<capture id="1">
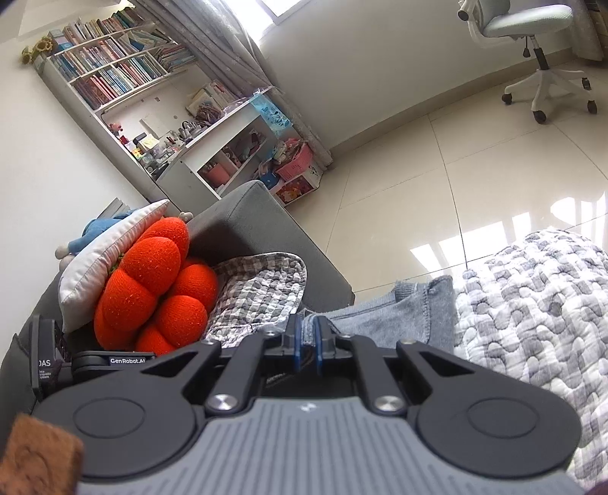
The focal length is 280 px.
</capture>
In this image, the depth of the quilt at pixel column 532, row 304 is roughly 0.189m.
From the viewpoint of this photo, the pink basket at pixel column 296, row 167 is 1.798m away.
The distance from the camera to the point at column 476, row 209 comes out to 0.845m.
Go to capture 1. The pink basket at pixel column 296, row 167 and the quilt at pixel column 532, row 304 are 1.736m apart.
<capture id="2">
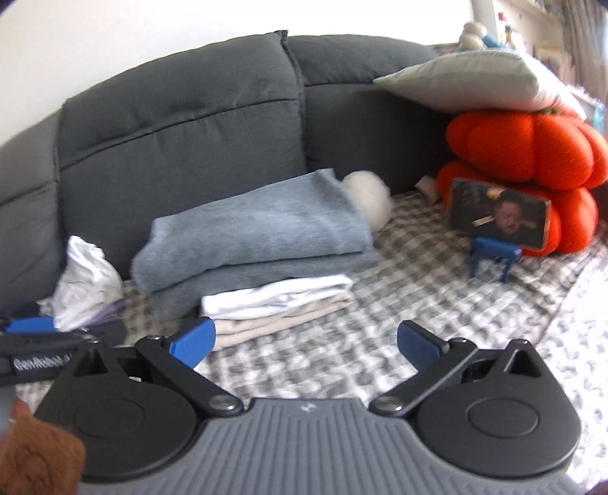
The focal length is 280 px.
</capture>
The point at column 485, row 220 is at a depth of 0.338m.
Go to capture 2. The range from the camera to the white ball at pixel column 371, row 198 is 0.451m.
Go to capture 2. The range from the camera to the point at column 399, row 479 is 0.034m.
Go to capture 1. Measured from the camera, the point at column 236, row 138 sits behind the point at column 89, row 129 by 0.712m.
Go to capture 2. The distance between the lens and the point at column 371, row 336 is 0.319m.
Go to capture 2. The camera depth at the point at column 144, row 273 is 0.283m.
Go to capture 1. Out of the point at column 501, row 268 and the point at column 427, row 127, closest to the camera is the point at column 501, row 268.
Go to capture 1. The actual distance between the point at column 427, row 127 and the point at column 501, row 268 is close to 1.547m.
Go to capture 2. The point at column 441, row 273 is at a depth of 0.382m.
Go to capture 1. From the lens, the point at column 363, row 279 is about 1.013m away.
